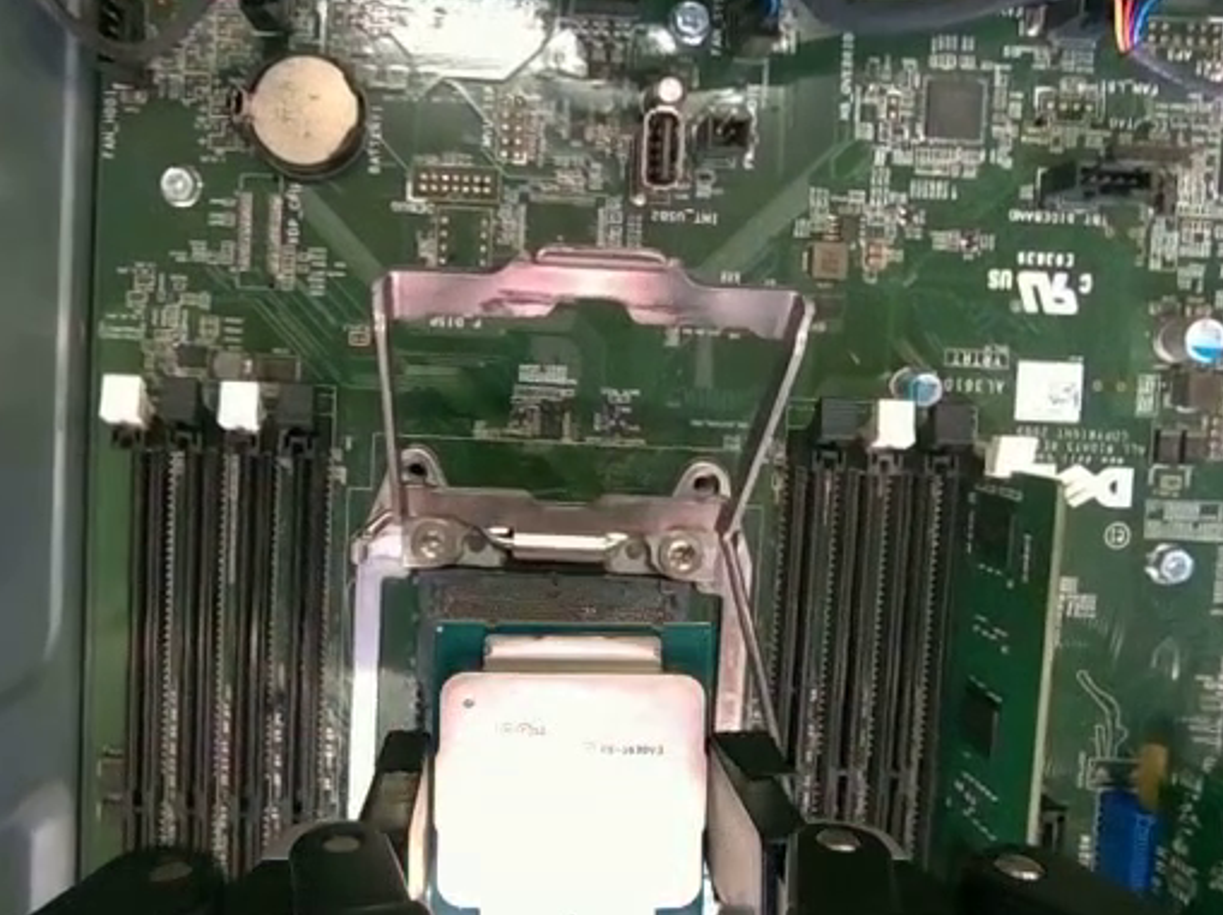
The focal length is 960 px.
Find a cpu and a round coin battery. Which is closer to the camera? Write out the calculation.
Cpu: at (570, 805), depth ≈ 15.1 cm
Round coin battery: at (301, 114), depth ≈ 17.5 cm
Comparison: 15.1 < 17.5
Closer to the camera: cpu
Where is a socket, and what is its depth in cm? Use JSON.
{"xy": [563, 596], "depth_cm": 16.4}
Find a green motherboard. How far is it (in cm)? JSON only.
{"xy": [952, 274], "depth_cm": 18.5}
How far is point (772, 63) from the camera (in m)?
0.183
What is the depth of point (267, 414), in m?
0.174
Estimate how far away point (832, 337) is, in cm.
18.5
